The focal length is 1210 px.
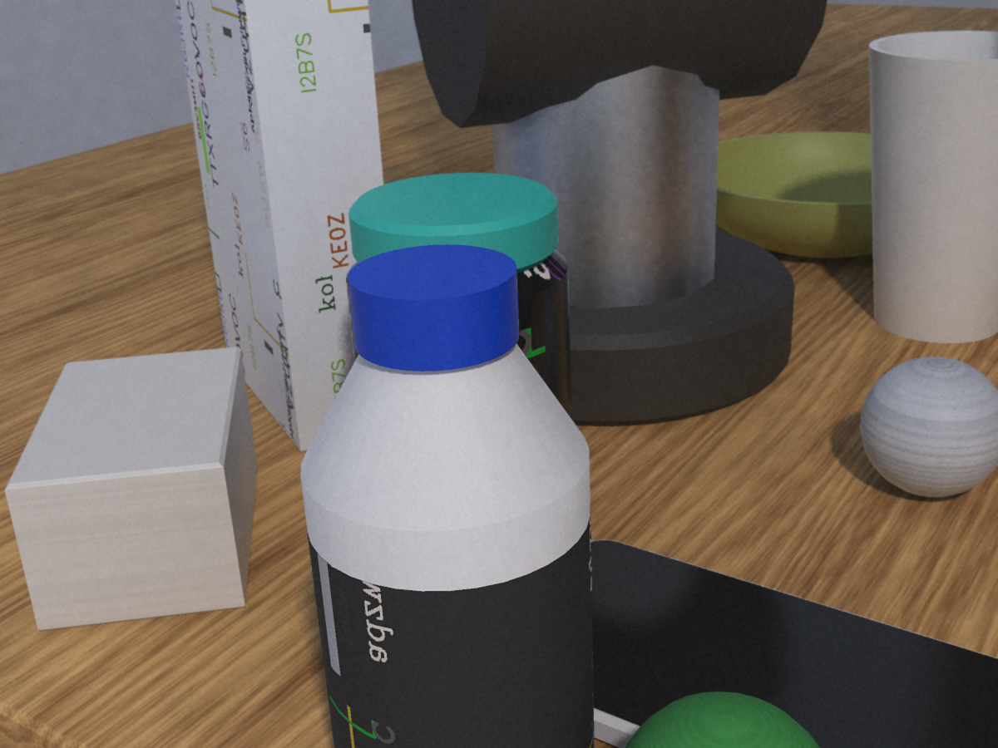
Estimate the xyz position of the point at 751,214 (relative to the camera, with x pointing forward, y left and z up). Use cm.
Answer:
(55.2, -11.6, 7.3)

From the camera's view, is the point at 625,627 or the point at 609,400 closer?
the point at 625,627

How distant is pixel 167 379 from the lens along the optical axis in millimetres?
367

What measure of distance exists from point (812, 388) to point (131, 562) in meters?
0.253

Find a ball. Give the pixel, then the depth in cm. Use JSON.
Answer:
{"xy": [932, 426], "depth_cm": 34.9}

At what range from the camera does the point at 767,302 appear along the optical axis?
17.16 inches

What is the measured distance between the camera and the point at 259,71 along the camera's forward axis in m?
0.366

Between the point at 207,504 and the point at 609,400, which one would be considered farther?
the point at 609,400

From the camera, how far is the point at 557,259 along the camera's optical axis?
0.321 metres

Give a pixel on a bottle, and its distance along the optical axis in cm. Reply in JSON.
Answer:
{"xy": [449, 520], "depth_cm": 20.4}

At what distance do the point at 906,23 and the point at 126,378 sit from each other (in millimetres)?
1098

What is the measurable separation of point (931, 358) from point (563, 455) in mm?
190

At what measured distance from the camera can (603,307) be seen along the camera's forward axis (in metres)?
0.436

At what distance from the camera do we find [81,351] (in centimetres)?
51.4

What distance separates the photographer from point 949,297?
472mm

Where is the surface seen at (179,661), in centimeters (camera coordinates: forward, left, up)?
(31.3, 8.3, -7.5)

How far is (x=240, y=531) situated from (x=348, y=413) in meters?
0.139

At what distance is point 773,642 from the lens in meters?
0.296

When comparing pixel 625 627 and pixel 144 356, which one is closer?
pixel 625 627
